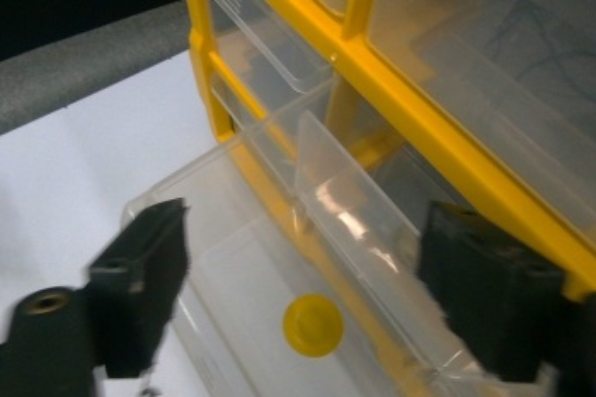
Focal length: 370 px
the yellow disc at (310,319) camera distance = 17.6 cm
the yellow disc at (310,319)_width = 2.8 cm
